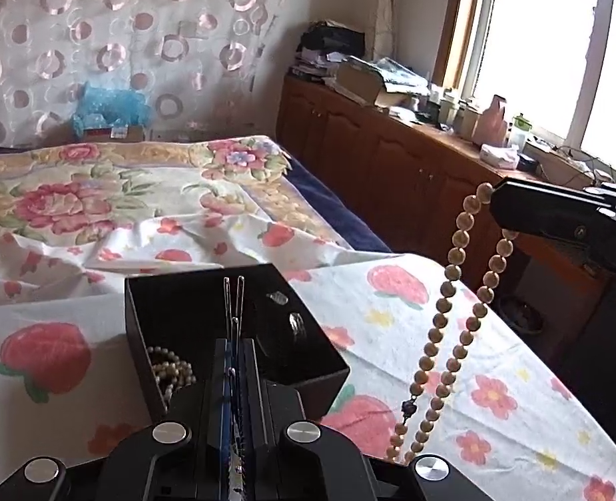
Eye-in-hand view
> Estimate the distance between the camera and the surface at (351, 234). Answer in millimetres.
1166 mm.
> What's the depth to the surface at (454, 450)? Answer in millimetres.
292 mm.
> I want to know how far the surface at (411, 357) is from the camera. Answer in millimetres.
378 mm.
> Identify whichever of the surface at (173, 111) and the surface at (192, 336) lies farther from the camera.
The surface at (173, 111).
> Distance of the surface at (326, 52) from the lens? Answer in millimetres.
2032 mm.
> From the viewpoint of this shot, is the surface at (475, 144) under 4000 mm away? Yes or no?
Yes.
